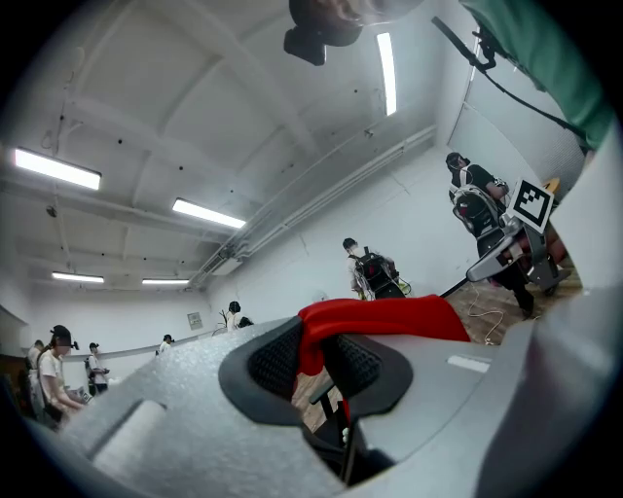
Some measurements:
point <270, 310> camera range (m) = 3.627
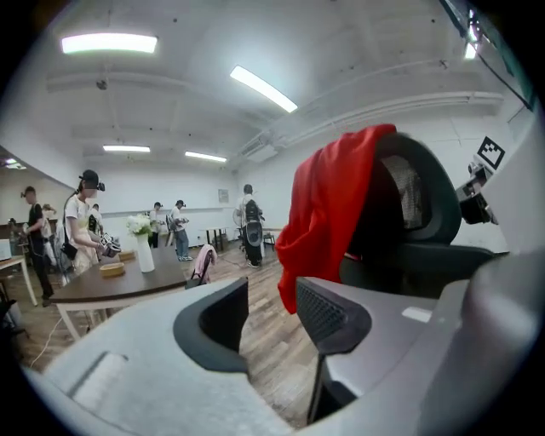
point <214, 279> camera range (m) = 2.050
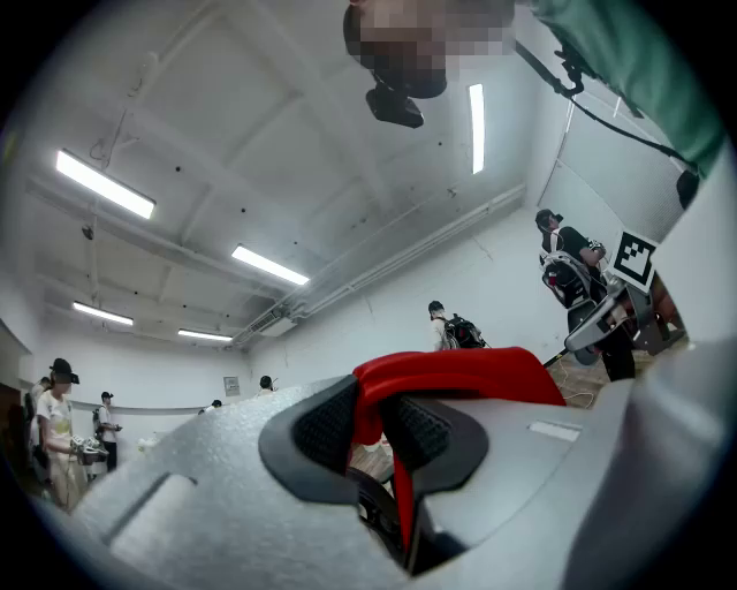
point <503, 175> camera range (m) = 2.759
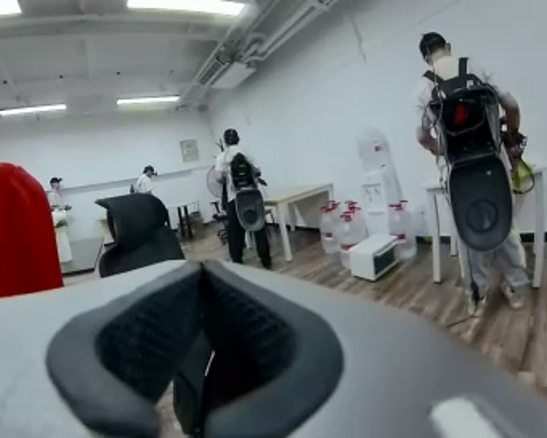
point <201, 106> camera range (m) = 5.887
